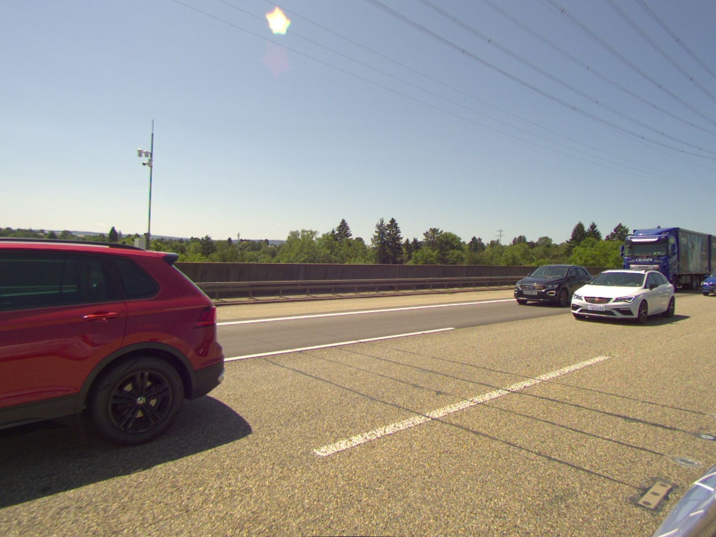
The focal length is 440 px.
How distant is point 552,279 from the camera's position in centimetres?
1664

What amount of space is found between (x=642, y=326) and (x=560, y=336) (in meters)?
3.44

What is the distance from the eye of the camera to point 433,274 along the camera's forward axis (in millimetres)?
25236

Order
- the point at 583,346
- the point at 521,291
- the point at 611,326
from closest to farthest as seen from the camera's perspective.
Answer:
the point at 583,346
the point at 611,326
the point at 521,291

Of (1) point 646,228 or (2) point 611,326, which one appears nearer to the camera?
(2) point 611,326

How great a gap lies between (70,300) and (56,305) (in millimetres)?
114

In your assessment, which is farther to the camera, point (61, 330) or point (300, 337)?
point (300, 337)

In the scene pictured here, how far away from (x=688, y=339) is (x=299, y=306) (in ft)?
34.6

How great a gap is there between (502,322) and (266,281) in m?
9.00

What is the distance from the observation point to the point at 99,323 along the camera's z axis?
345 centimetres

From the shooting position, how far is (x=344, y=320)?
38.0 ft

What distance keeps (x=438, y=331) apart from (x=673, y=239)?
24598 mm

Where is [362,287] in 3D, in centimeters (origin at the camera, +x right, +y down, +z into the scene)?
(21, 92, 2177)

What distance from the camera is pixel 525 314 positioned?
13562 mm

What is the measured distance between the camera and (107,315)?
345 centimetres

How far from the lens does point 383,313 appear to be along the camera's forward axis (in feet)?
42.9

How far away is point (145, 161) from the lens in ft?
48.1

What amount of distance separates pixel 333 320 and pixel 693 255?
29.2m

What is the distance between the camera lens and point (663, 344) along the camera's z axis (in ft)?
28.1

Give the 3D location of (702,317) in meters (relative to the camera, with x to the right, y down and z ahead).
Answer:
(10.17, 1.39, 13.28)

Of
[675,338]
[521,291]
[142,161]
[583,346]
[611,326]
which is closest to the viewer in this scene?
[583,346]

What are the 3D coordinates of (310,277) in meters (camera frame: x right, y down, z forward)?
(-2.11, 0.38, 19.73)

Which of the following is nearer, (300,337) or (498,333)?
(300,337)
